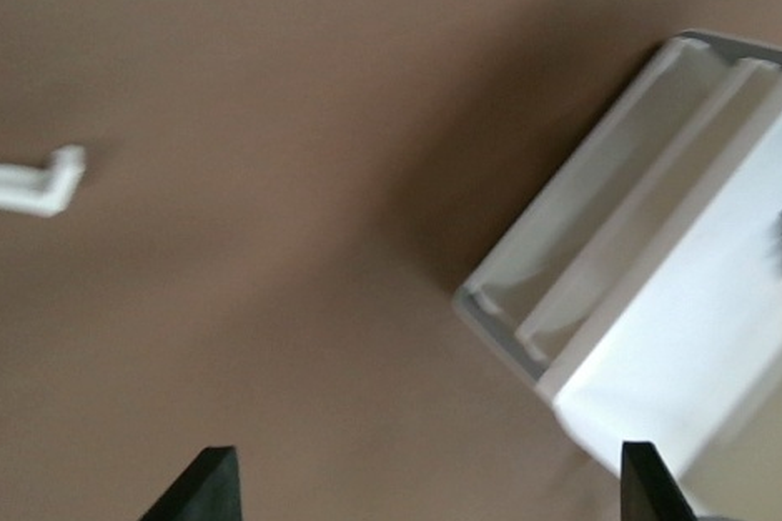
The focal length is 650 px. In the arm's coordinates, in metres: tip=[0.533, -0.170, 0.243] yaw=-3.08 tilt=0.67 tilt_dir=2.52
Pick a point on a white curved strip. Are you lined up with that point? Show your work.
White curved strip: pixel (39, 192)
Spot straight below the gripper: (216, 148)
Offset right in the picture ≈ -0.083 m
Offset up in the picture ≈ 0.004 m
Picture right, in the arm's axes = (cos(yaw), sin(yaw)) = (cos(-3.08), sin(-3.08)) = (-0.998, -0.062)
Picture up, in the arm's axes = (-sin(yaw), cos(yaw)) = (0.062, -0.998)
Move = offset right × picture right + offset up × picture up = -0.083 × (-0.998, -0.062) + 0.004 × (0.062, -0.998) = (0.083, 0.001) m
Goal = tip + move = (0.533, -0.170) + (0.083, 0.001) = (0.616, -0.169) m
Distance to move = √(0.083² + 0.001²) = 0.083 m
Lined up (within 0.02 m)? 0.083 ≥ 0.02, so no
